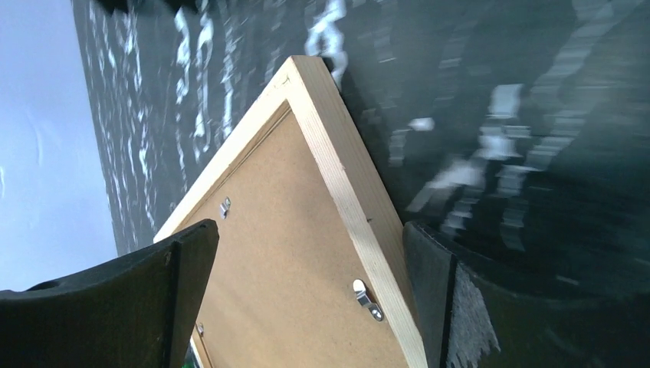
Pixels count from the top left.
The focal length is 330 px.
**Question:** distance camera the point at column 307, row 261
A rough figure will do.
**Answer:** The point at column 307, row 261 sits about 8 inches away.

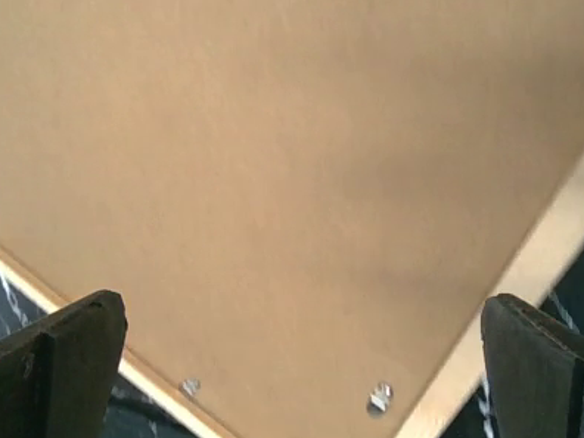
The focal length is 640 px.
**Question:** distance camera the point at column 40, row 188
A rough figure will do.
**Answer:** The point at column 40, row 188 sits about 14 inches away.

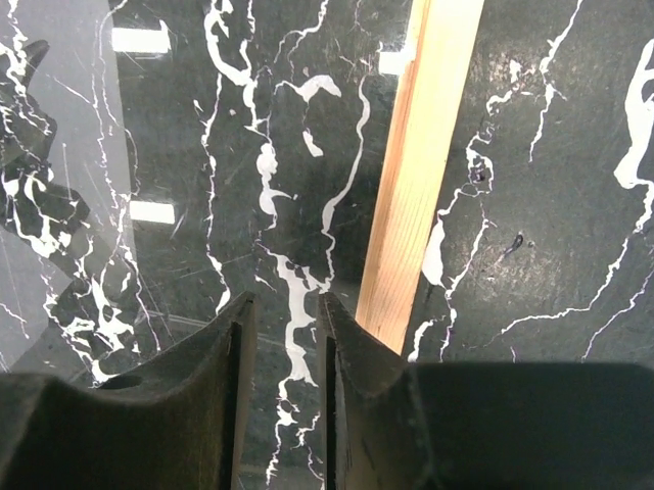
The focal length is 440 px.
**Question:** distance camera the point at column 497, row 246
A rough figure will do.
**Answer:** The point at column 497, row 246 sits about 7 inches away.

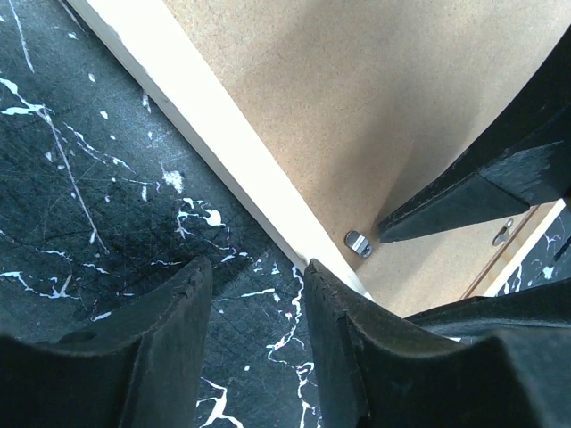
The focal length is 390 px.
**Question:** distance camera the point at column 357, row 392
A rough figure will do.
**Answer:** The point at column 357, row 392 sits about 3 inches away.

